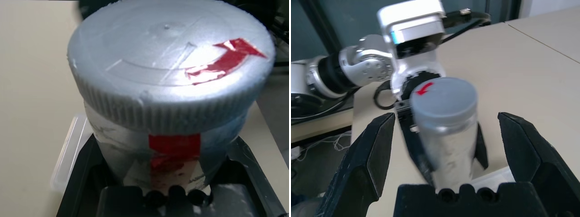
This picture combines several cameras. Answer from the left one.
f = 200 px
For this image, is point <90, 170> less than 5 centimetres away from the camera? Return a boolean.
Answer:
False
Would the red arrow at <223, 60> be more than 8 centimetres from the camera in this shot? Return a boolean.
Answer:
False
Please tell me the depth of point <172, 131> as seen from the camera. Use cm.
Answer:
5.4
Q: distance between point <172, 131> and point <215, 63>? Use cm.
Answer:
2.2
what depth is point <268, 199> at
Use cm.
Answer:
6.5
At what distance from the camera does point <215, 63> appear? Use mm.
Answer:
52
